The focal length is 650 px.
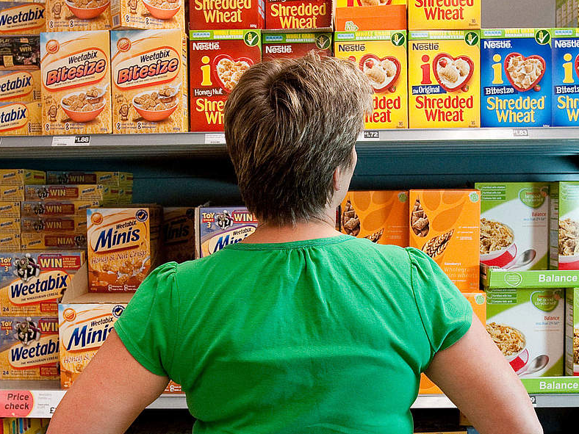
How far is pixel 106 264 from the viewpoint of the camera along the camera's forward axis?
199 cm

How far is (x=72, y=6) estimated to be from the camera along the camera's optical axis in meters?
1.93

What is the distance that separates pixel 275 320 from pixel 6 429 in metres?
1.34

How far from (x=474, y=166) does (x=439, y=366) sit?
1492mm

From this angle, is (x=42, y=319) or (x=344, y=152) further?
(x=42, y=319)

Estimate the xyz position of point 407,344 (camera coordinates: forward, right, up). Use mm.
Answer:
(1020, 189, -203)

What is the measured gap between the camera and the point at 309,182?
1.07 metres

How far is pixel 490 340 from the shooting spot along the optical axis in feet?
3.59

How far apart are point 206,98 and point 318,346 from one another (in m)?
1.07

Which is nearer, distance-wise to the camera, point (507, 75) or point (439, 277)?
point (439, 277)

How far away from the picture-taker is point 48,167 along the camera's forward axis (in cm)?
259

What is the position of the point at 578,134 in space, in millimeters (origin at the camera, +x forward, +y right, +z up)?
(1774, 795, 228)

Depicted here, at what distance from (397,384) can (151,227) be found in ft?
3.81

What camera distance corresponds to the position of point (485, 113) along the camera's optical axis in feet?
6.17

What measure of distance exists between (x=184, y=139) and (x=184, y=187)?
697mm

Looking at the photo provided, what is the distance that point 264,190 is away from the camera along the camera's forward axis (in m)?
1.08

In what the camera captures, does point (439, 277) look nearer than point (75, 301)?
Yes

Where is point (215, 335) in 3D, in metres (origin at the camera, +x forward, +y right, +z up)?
(1.02, -0.12, -0.19)

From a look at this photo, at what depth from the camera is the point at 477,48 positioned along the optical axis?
1866 mm

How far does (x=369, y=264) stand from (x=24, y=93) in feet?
4.66

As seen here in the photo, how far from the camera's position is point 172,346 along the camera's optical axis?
105 centimetres
